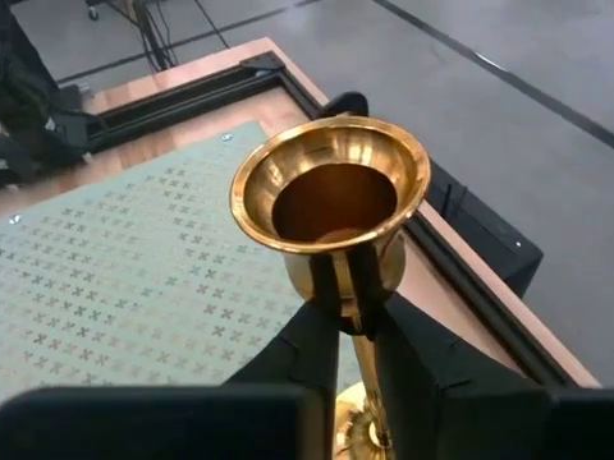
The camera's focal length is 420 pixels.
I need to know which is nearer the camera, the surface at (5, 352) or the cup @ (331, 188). The nearer one is the cup @ (331, 188).
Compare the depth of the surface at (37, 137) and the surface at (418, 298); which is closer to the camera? Looks like the surface at (418, 298).
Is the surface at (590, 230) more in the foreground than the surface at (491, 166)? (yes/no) yes
